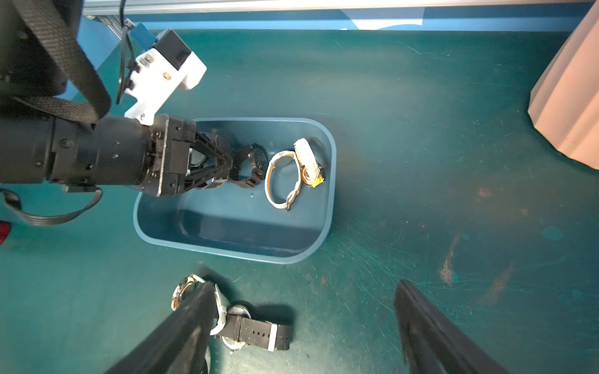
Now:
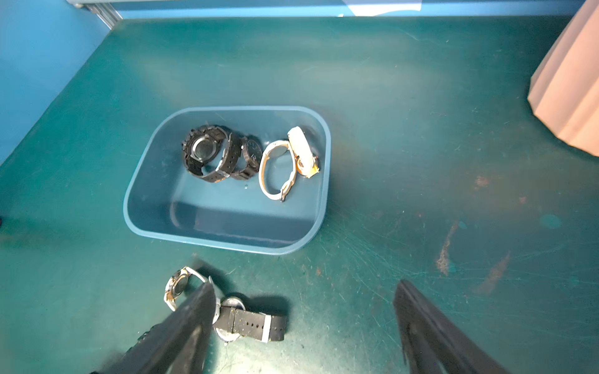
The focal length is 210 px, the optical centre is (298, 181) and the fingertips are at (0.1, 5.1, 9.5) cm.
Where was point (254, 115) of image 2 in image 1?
[260, 125]
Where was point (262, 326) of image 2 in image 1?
[268, 334]
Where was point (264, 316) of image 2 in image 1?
[270, 324]
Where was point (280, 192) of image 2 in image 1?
[286, 201]
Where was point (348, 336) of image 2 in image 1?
[352, 346]
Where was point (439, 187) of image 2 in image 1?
[442, 198]
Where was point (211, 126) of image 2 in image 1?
[217, 134]
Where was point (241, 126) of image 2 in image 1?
[247, 135]
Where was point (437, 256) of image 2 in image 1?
[440, 266]
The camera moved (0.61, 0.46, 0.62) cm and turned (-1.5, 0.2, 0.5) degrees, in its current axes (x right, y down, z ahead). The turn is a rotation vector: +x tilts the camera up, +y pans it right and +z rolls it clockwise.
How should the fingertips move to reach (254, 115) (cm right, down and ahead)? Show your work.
Match in image 1: (260, 125)
Lens distortion: small
With the camera's turn undone = (260, 125) rotated by (1.5, -0.2, -0.5) degrees = (258, 119)
Disparity in x = 258 - 254 = 4 px, too small to triangulate
Estimated depth ≈ 28.4 cm
Right of the camera ≈ -5.9 cm
Down from the camera ≈ -8.3 cm
From the fingertips = (right, down, depth) - fingertips = (-5.9, -8.3, 28.4) - (0.1, 5.1, 9.5) = (-6.0, -13.4, 18.9) cm
Between the fingers? no
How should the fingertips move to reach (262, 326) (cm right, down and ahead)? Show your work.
Match in image 1: (268, 334)
Lens distortion: small
With the camera's turn undone = (268, 334) rotated by (1.5, -0.2, -0.5) degrees = (269, 326)
Disparity in x = 269 - 262 = 7 px, too small to triangulate
Estimated depth ≈ 21.6 cm
Right of the camera ≈ -3.7 cm
Down from the camera ≈ 14.0 cm
From the fingertips = (right, down, depth) - fingertips = (-3.7, 14.0, 21.6) - (0.1, 5.1, 9.5) = (-3.8, 8.9, 12.1) cm
Between the fingers? no
